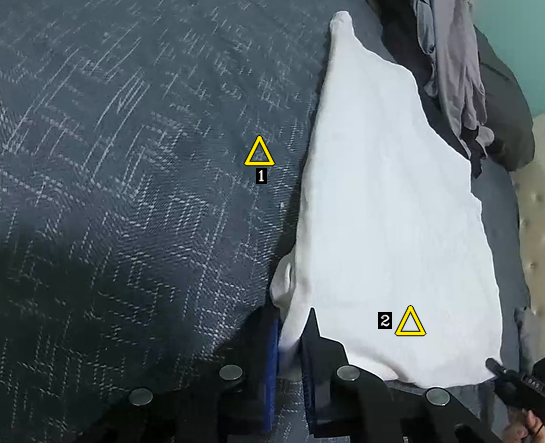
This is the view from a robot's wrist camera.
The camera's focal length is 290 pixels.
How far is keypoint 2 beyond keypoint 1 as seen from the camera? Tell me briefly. Subtracting the depth of keypoint 1 from that of keypoint 2 gives 43 millimetres.
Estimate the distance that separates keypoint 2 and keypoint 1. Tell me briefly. The direct distance between keypoint 2 and keypoint 1 works out to 159 millimetres.
